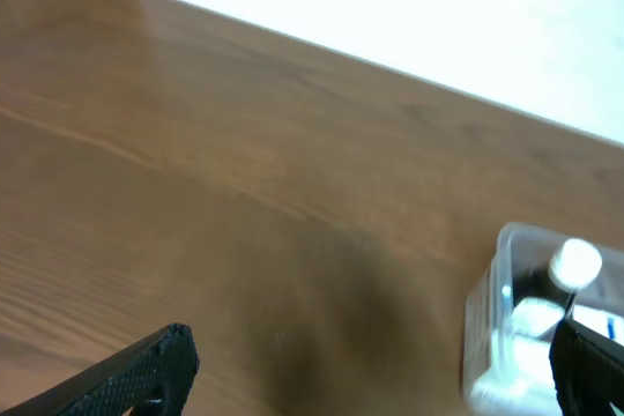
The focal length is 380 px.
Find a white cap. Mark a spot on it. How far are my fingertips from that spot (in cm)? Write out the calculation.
Where the fingertips would meet: pixel (361, 342), depth ≈ 9.5 cm
White cap: pixel (576, 264), depth ≈ 27.1 cm
Forward = object depth - fingertip depth = 27.1 - 9.5 = 17.6 cm
Right of the fingertips ≈ 15.4 cm
Down from the fingertips ≈ 0.6 cm
Total distance = √(forward² + right² + down²) = √(17.6² + 15.4² + 0.6²) = 23.4 cm
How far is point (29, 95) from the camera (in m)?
0.431
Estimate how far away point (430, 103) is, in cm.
57.5
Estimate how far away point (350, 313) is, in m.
0.337
